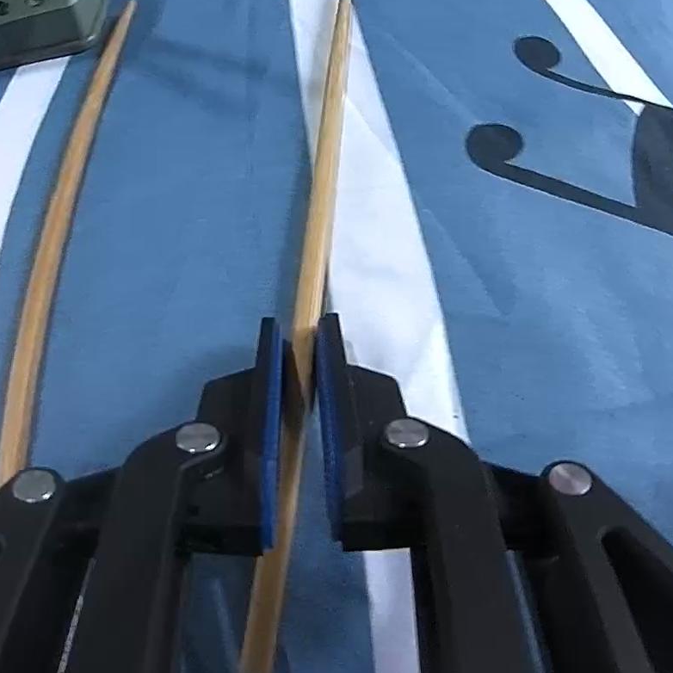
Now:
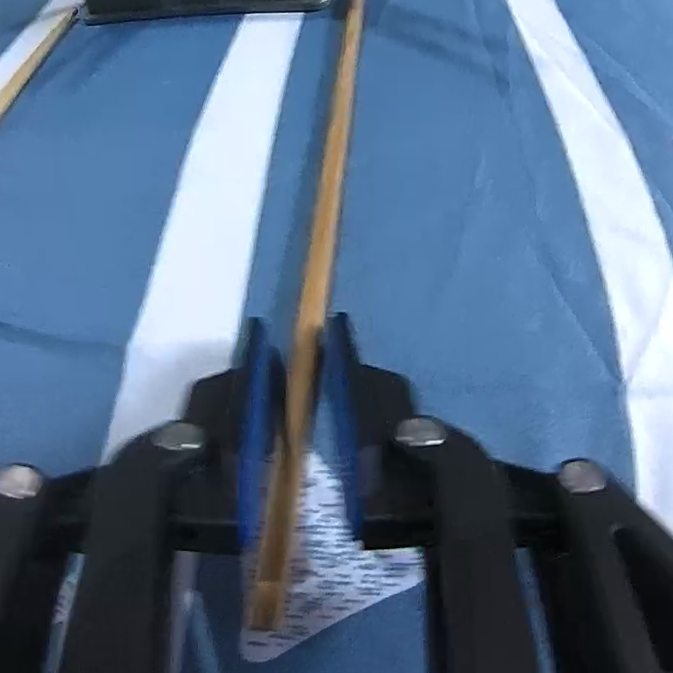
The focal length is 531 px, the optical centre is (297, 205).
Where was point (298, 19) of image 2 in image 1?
[62, 65]
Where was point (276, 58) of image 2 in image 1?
[31, 116]
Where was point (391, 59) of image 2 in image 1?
[140, 100]
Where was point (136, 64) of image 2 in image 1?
out of view
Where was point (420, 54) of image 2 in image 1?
[171, 86]
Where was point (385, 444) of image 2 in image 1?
on the gripper
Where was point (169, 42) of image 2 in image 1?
out of view
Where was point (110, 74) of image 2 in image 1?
out of view
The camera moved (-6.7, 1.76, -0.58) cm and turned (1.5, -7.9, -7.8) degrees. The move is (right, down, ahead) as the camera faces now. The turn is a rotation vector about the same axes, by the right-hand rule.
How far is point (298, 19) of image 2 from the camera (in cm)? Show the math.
Same point in image 1: (62, 65)
Lens distortion: too large to triangulate
Depth ≈ 23.8 cm
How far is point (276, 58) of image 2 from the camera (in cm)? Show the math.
Same point in image 1: (31, 116)
Lens distortion: too large to triangulate
Depth ≈ 21.7 cm
